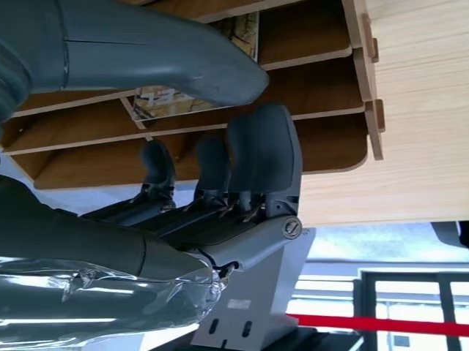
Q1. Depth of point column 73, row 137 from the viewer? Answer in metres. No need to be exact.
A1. about 0.21 m

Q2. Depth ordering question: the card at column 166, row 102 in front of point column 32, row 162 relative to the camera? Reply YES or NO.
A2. YES

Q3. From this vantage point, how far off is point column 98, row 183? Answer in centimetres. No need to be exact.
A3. about 22 cm

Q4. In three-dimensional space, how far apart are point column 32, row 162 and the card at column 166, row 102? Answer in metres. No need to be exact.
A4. about 0.13 m

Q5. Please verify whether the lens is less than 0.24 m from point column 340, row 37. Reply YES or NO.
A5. YES

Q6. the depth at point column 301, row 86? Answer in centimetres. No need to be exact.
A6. about 19 cm

